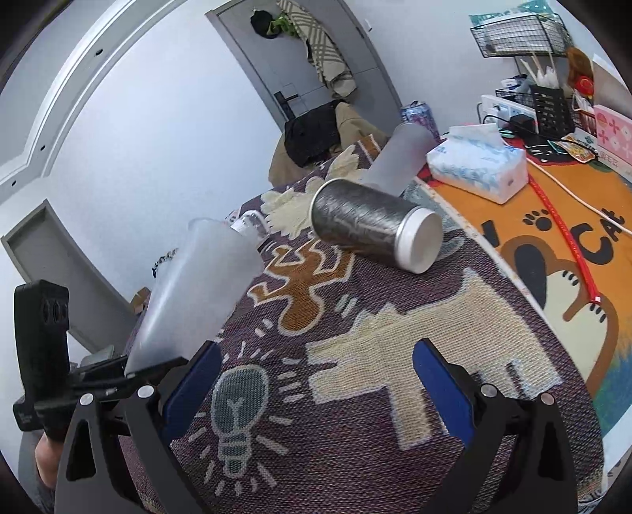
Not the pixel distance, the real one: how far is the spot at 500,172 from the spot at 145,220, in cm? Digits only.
246.7
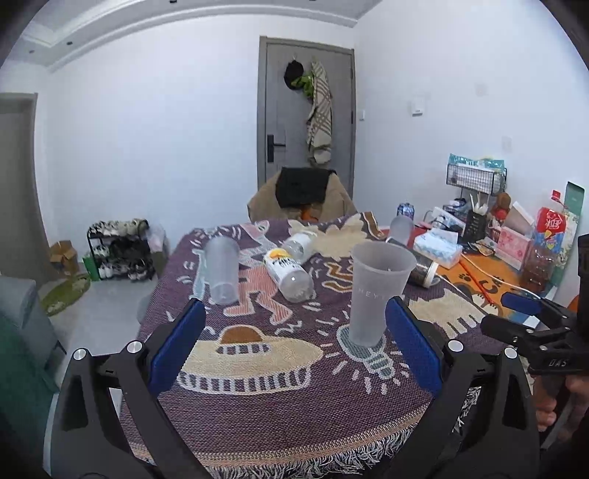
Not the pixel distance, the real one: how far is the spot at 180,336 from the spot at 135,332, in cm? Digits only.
162.9
